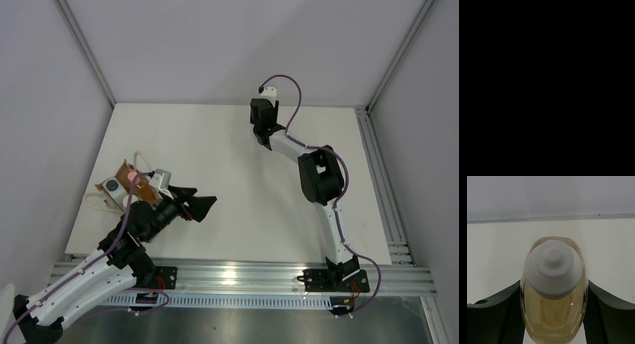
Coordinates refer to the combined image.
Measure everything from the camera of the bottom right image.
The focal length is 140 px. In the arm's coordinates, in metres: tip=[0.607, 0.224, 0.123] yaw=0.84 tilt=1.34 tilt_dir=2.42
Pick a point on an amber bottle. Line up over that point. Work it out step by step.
Amber bottle: pixel (554, 313)
Spot straight below the gripper: (555, 276)
Offset right in the picture ≈ 0.001 m
Offset up in the picture ≈ -0.040 m
Picture right, in the arm's axes = (cos(yaw), sin(yaw)) = (cos(0.84), sin(0.84)) = (0.667, 0.745)
Picture up, in the arm's axes = (-sin(yaw), cos(yaw)) = (-0.745, 0.667)
Move = offset right · picture right + offset up · picture up = 0.001 · (0.667, 0.745) + (-0.040) · (-0.745, 0.667) = (0.030, -0.026) m
New position = tip + move = (0.607, 0.224) + (0.030, -0.026) = (0.637, 0.198) m
Distance to move = √(0.030² + (-0.026)²) = 0.040 m
Lined up before moving (within 0.02 m)? 0.040 ≥ 0.02, so no
